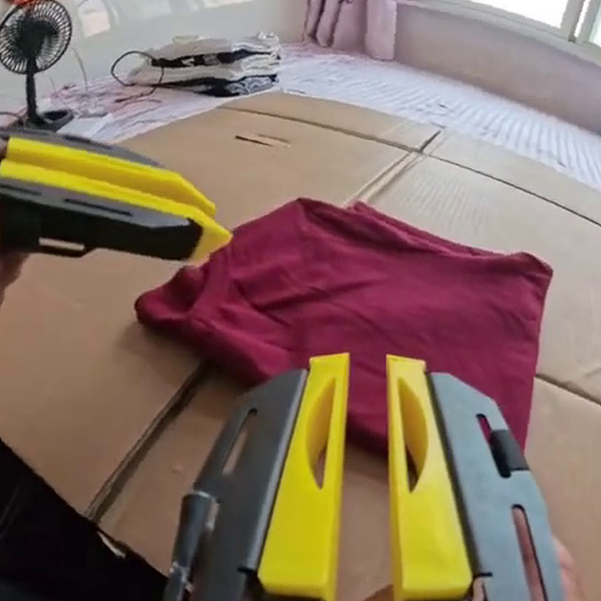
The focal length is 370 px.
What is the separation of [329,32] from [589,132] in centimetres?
140.5

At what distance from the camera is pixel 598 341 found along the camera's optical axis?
296mm

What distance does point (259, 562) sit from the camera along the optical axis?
5.7 cm

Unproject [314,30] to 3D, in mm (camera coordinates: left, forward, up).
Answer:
(-18, 1786, 1466)

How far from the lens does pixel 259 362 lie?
23.0 cm

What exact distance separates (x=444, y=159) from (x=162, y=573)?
0.70 m

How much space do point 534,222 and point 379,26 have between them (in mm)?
1745

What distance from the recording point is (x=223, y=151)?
569 millimetres

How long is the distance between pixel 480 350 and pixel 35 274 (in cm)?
39.9

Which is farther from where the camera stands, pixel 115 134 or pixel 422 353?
pixel 115 134

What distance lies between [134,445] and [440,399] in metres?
0.19

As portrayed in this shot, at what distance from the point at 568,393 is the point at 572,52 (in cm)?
207.7

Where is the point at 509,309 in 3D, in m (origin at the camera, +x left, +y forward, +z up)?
(-0.166, 0.270, -0.003)

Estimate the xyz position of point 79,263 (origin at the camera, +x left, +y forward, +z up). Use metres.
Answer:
(0.210, 0.331, 0.041)

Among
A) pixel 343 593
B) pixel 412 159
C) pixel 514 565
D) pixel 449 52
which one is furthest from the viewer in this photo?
pixel 449 52

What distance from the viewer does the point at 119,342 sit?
0.26 m

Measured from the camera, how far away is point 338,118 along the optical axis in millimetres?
761

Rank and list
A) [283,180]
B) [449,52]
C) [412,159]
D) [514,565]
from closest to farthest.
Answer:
[514,565]
[283,180]
[412,159]
[449,52]

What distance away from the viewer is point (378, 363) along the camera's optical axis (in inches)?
9.31

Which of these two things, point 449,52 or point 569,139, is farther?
point 449,52

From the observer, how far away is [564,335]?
298 mm

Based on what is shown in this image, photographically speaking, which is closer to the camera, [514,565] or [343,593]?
[514,565]

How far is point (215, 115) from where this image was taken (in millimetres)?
742
